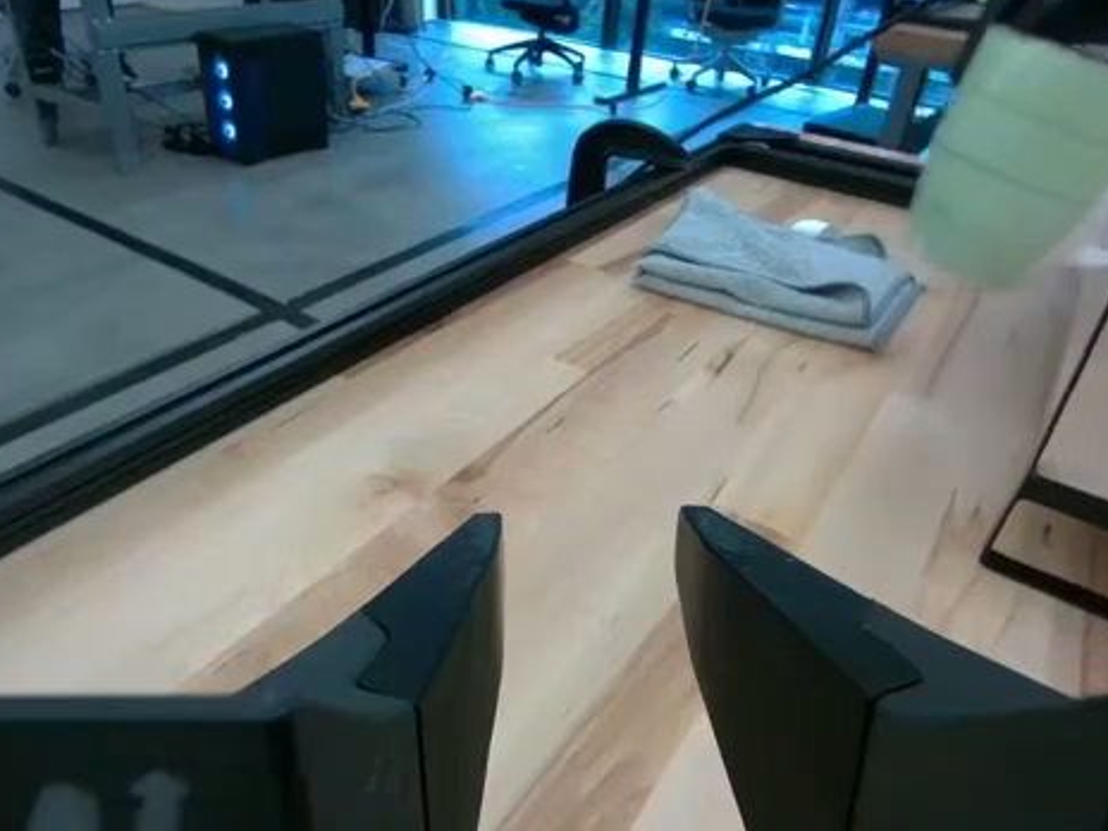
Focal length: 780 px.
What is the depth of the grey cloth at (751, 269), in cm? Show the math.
Real size ~ 15.4 cm
Edges: (665, 235), (896, 327)
Size in pixels = sqrt((896 - 665)**2 + (327 - 235)**2) = 249 px
Distance from the camera = focal length * real size / size in pixels = 780 * 15.4 / 249 = 48.2 cm
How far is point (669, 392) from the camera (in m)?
0.393
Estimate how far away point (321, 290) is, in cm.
237.1
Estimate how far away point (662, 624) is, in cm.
26.8
